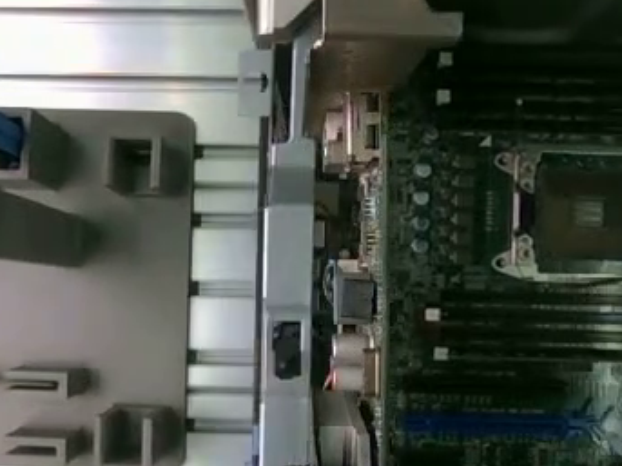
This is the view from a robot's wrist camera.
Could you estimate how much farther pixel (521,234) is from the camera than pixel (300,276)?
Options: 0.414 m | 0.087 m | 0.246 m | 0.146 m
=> 0.146 m
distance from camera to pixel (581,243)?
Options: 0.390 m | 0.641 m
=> 0.390 m
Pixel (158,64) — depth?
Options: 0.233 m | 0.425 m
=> 0.425 m
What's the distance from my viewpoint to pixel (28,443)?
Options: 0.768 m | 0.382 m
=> 0.382 m
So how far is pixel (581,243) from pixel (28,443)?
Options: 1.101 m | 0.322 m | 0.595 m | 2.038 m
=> 0.322 m
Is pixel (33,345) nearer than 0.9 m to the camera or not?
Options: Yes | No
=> Yes
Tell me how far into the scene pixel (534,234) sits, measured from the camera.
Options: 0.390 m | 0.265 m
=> 0.390 m
